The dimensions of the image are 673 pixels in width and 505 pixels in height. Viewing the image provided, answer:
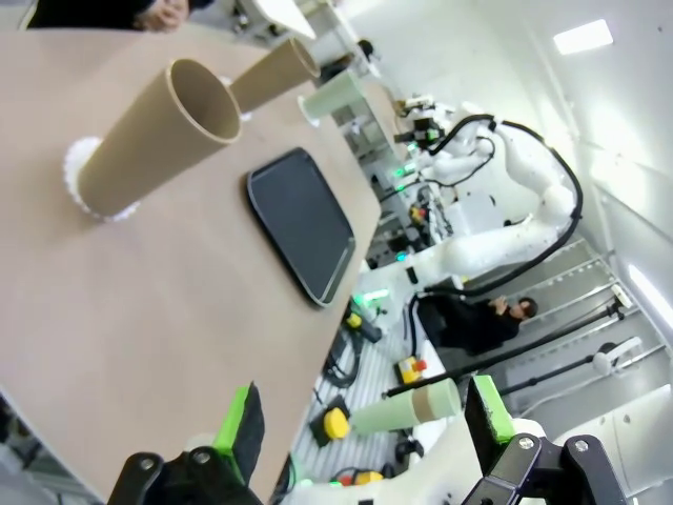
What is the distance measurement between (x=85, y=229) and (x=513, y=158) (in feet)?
3.602

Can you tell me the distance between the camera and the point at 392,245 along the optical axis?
3054 millimetres

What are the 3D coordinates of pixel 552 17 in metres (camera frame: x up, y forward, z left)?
(2.385, 2.827, -2.122)

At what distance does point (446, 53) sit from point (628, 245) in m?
3.282

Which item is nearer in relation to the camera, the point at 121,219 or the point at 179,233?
the point at 121,219

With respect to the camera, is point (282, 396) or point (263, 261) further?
point (263, 261)

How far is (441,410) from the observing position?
0.783 metres

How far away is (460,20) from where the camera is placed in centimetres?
412.5

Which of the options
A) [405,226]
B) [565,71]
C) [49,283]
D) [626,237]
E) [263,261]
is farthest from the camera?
[626,237]

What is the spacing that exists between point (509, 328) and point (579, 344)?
2.551 feet

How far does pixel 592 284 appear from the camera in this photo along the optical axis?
13.127 ft

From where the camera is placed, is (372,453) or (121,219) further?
(372,453)

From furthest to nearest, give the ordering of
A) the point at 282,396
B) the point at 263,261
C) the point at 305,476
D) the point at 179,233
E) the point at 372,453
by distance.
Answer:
the point at 372,453
the point at 305,476
the point at 263,261
the point at 282,396
the point at 179,233

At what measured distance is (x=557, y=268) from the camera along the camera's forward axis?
4466 millimetres

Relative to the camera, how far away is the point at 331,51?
368.2 centimetres

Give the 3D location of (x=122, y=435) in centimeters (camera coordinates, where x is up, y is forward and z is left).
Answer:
(-14.9, 26.4, 18.2)

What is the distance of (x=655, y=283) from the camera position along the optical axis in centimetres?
313.2

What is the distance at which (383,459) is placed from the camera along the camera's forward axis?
2.993 feet

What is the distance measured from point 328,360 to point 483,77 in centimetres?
476.8

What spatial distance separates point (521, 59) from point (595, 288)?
2940 millimetres

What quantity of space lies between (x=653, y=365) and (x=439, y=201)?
2635mm

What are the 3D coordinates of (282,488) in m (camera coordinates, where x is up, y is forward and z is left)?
(-0.361, 0.524, 0.087)

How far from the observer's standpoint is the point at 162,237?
15.59 inches
